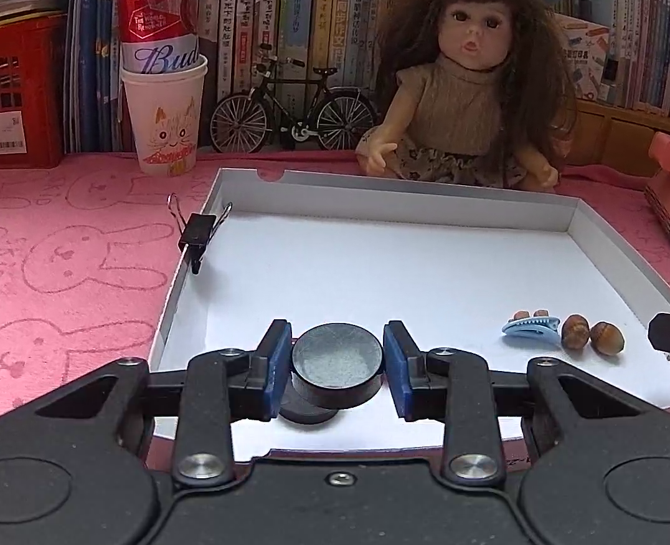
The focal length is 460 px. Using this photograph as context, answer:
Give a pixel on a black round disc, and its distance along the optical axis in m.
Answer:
(338, 356), 0.147 m

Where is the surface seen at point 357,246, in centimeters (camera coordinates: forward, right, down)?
(32.3, 1.5, -1.8)

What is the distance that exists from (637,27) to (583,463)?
0.626 m

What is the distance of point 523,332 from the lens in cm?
25.5

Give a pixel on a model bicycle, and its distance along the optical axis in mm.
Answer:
(294,113), 456 mm

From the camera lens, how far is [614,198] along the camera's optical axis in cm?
47.6

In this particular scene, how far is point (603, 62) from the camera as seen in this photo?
462 mm

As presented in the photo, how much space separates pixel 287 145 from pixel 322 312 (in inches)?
9.83

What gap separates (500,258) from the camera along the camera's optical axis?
330 millimetres

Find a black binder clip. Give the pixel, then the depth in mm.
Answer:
(198,232), 251 mm

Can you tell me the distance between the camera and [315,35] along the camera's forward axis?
1.448ft

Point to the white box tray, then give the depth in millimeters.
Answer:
(394, 194), 347 millimeters

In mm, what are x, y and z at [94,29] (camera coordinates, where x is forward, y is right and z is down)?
(352, -230, -222)

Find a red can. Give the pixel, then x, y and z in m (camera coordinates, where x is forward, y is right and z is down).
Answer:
[158,17], at (0.301, -0.139, -0.193)

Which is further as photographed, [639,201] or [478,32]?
[639,201]

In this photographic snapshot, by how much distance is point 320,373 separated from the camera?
141 mm

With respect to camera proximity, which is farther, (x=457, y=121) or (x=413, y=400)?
(x=457, y=121)

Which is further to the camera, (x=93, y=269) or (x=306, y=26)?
(x=306, y=26)

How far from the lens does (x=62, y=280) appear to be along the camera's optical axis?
255mm

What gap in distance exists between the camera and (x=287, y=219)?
1.117 ft

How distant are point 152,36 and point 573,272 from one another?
14.75 inches

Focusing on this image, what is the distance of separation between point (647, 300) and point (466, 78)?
0.242m

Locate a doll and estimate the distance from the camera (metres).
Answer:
(469,76), 0.373 metres
